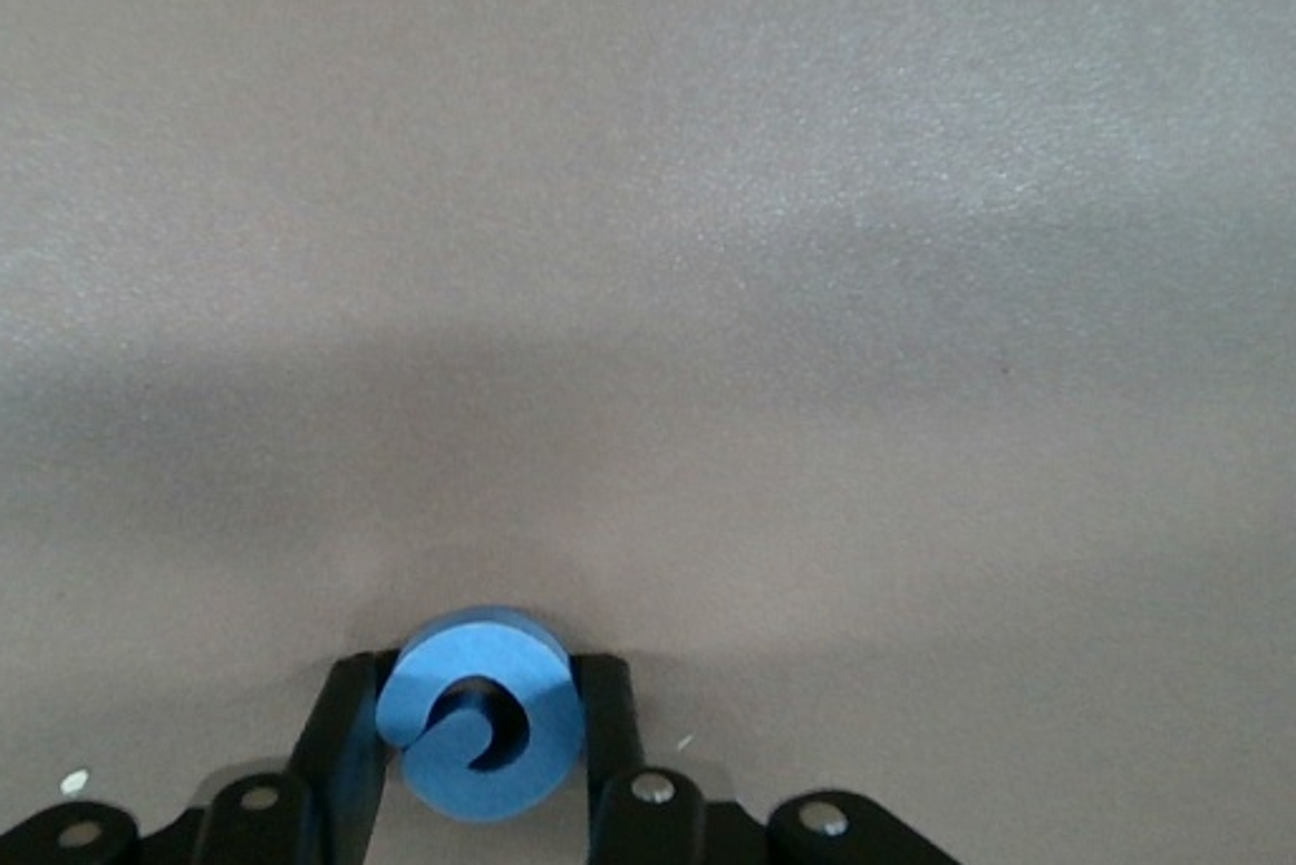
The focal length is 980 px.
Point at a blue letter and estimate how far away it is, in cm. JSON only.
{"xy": [477, 717], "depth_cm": 14.6}
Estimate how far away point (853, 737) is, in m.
0.16
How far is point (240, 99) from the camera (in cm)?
15.1
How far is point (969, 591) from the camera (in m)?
0.15
